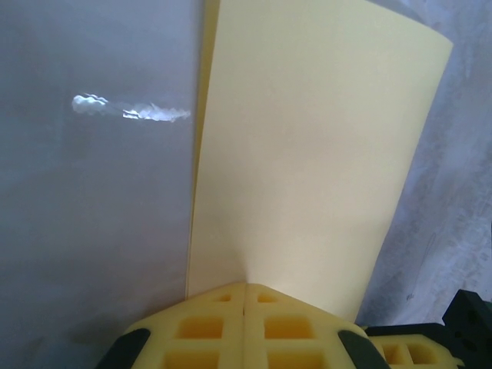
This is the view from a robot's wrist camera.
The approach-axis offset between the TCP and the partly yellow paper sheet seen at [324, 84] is 6 millimeters.
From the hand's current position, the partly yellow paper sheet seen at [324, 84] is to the right.
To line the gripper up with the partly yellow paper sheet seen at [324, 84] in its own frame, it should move 19 millimeters to the right and 62 millimeters up.
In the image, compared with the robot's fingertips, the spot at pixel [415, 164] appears higher.
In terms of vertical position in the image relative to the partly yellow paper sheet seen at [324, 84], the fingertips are further down.
